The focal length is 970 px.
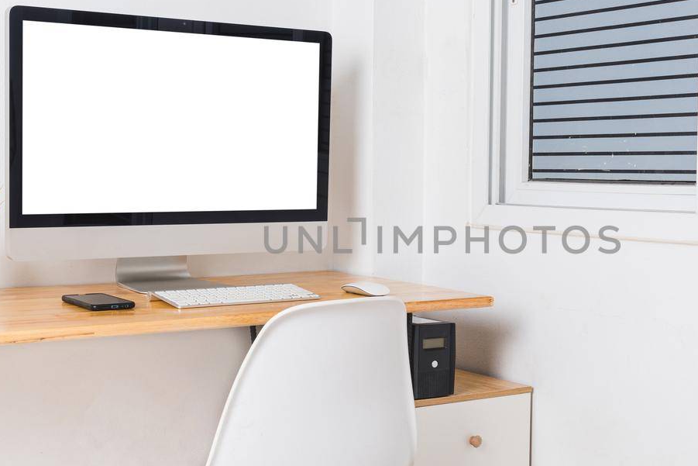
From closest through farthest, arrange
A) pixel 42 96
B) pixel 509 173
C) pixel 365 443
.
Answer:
pixel 365 443
pixel 42 96
pixel 509 173

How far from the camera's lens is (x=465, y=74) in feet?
7.59

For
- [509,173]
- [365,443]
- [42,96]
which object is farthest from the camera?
[509,173]

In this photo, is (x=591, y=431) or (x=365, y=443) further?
(x=591, y=431)

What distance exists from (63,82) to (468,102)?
934mm

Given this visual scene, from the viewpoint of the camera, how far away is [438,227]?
241 centimetres

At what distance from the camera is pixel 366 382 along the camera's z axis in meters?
1.52

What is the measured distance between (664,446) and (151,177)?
1.12m

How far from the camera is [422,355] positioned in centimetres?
198

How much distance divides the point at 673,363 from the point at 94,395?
123 centimetres

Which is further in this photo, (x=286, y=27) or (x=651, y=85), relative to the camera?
(x=286, y=27)

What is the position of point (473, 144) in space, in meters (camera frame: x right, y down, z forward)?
(0.30, -0.21, 2.29)

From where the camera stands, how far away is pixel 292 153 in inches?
82.6

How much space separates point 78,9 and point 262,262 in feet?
2.35

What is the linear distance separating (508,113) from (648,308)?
646mm

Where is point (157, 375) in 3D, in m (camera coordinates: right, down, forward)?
(-0.43, 0.32, 2.26)

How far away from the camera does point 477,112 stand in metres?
2.29

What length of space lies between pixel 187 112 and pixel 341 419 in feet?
2.51

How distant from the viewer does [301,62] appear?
2.08 meters

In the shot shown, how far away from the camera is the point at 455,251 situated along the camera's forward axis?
235 cm

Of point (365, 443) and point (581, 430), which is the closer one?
point (365, 443)

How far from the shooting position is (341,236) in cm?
251

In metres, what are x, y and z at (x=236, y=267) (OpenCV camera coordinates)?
(-0.27, 0.08, 2.38)
